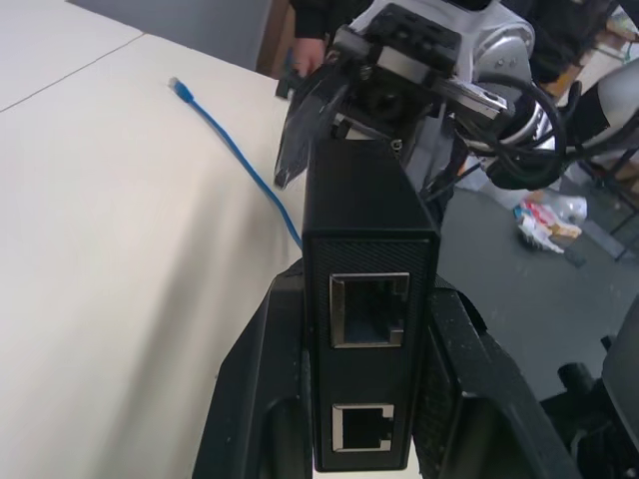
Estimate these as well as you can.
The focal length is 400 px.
| pixel (448, 301) vs pixel (14, 366) closest | Pixel (448, 301). |
| nearer of pixel (182, 234) and pixel (153, 368) | Pixel (153, 368). |
| pixel (14, 366) → pixel (190, 239) length | 133 mm. |
